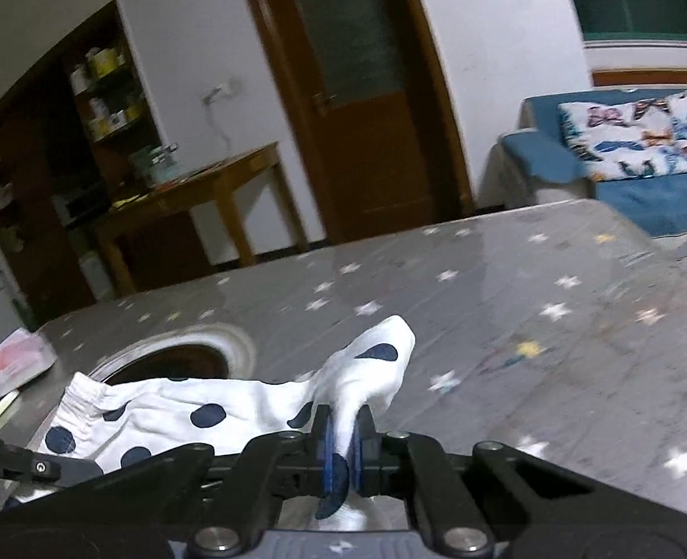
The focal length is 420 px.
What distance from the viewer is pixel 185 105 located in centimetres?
225.5

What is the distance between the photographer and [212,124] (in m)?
2.28

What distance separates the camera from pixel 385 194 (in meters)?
2.49

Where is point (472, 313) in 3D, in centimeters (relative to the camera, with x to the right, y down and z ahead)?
(11.9, 3.1, 37.8)

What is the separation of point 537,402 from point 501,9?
2148 millimetres

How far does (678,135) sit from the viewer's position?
1.46 metres

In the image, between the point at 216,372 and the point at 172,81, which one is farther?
the point at 172,81

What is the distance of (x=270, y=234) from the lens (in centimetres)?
252.9

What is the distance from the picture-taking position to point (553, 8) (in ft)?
5.32

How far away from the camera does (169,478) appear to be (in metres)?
0.07

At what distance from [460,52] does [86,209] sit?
348.0 cm

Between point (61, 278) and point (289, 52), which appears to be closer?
point (289, 52)

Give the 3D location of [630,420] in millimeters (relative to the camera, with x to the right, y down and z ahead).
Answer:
(180, 84, 209)

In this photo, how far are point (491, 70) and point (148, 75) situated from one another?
1.97m

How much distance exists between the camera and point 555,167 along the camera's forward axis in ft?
4.05

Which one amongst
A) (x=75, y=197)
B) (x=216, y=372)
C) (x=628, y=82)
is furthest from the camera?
(x=75, y=197)

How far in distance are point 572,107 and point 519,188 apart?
2.132ft

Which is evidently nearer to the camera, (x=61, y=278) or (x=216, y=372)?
(x=216, y=372)

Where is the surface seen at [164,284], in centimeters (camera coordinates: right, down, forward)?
(-128.2, 1.9, 284.7)

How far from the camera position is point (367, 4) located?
2.04 meters

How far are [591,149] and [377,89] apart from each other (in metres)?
1.23

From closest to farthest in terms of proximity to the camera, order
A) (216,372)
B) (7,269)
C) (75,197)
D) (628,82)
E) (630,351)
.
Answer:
(630,351)
(216,372)
(628,82)
(7,269)
(75,197)

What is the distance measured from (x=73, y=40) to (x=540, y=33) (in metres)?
2.89
